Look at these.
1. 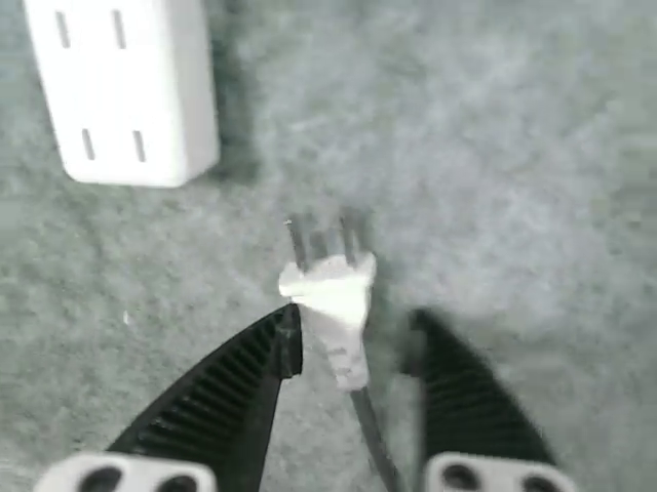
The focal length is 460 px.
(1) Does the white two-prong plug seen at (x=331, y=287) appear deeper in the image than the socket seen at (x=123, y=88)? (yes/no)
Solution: Yes.
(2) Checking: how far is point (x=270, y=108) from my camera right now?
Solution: 4.5 in.
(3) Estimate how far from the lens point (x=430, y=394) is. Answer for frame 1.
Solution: 3.7 in.
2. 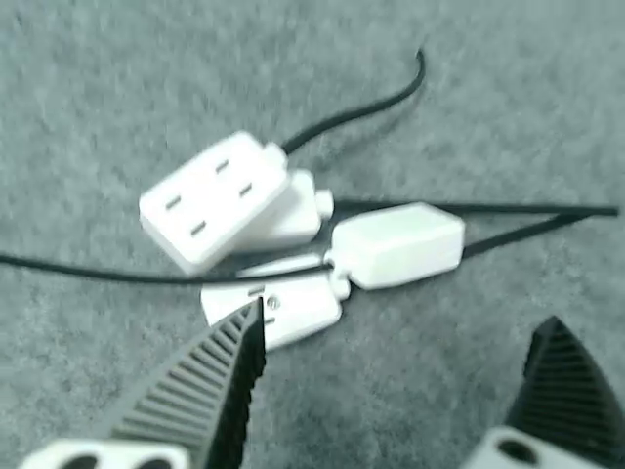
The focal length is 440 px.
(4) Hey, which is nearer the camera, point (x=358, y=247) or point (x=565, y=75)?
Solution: Point (x=358, y=247).
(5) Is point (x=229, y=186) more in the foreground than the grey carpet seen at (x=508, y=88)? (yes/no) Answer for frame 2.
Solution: Yes.
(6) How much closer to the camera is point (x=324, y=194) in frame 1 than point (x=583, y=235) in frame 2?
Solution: 3.2 in.
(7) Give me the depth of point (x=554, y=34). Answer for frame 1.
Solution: 4.0 in.
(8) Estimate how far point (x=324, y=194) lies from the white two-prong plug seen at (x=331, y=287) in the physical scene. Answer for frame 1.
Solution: 1.0 in.
